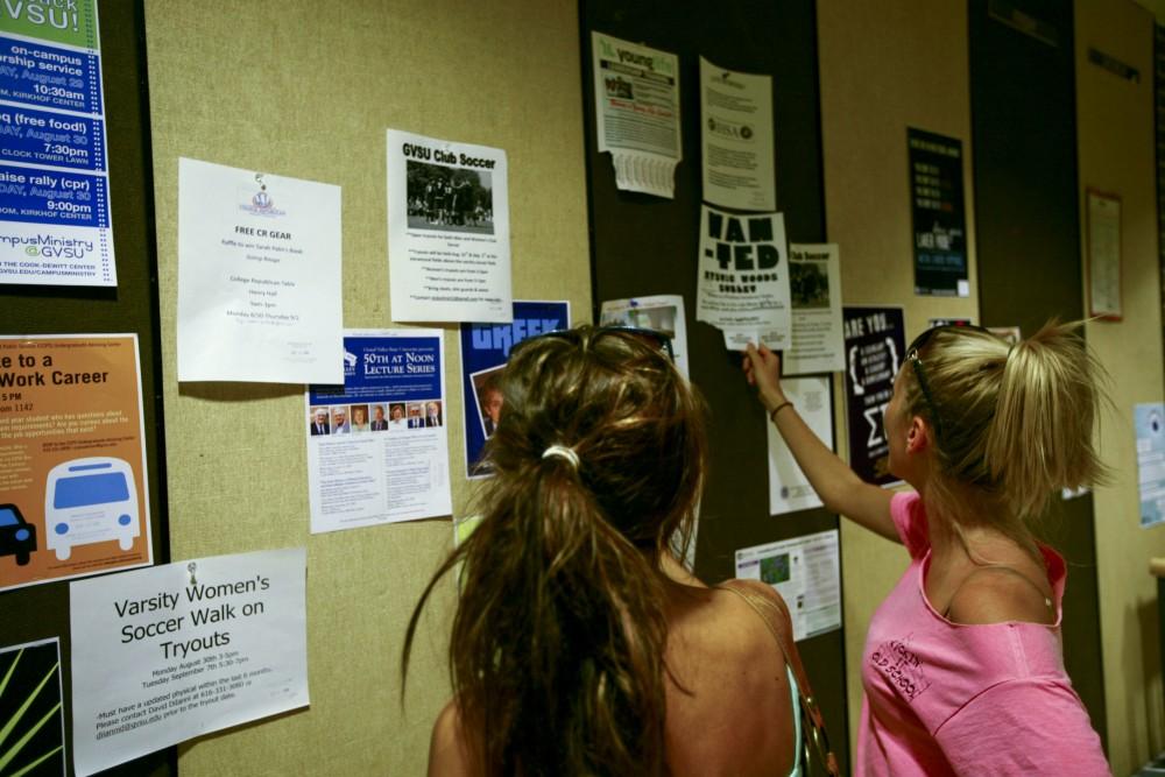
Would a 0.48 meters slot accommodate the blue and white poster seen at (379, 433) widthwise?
yep
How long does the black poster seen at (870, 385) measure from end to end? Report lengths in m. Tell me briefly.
0.36 meters or so.
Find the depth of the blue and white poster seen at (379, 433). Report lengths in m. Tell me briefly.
Roughly 1.40 meters from the viewpoint.
